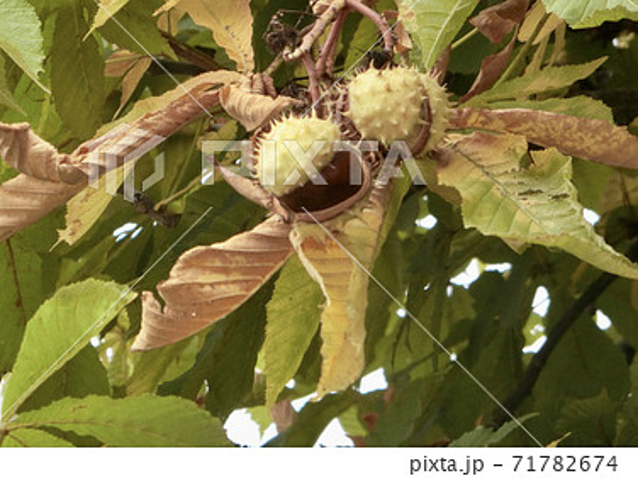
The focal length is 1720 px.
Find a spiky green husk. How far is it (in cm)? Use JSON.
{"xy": [397, 105], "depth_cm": 88.0}
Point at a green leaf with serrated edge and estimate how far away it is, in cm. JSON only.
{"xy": [129, 421], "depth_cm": 93.9}
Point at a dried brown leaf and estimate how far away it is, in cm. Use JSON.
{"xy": [212, 283], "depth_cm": 87.5}
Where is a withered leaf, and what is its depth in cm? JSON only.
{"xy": [343, 283], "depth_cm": 84.9}
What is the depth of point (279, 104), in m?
0.886
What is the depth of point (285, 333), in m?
0.986
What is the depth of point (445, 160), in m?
0.917
